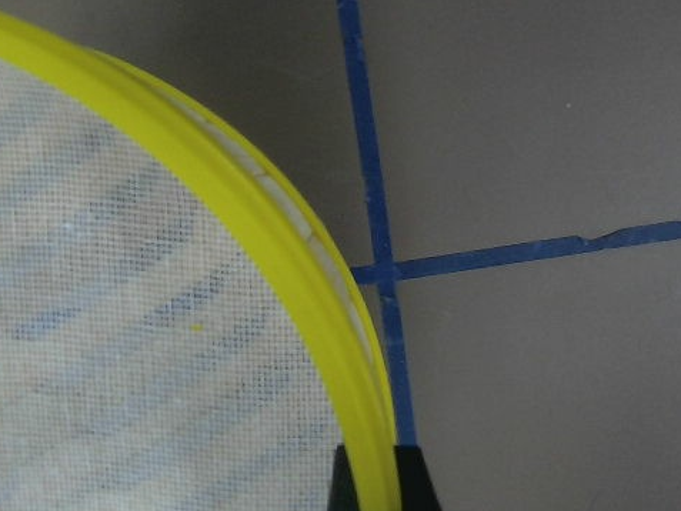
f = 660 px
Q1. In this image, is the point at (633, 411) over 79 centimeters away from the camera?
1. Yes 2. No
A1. 2. No

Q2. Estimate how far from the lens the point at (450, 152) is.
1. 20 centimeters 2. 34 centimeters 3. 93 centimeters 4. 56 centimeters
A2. 2. 34 centimeters

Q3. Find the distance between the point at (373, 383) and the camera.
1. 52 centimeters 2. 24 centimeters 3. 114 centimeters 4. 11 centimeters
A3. 4. 11 centimeters

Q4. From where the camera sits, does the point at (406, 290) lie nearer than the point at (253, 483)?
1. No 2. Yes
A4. 1. No

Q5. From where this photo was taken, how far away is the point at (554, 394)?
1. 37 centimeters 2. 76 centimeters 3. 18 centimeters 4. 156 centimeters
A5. 1. 37 centimeters

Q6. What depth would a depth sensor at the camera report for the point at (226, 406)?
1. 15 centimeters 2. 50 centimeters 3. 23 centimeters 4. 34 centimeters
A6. 1. 15 centimeters

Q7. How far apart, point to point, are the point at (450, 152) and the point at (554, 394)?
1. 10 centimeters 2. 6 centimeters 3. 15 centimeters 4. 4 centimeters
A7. 3. 15 centimeters

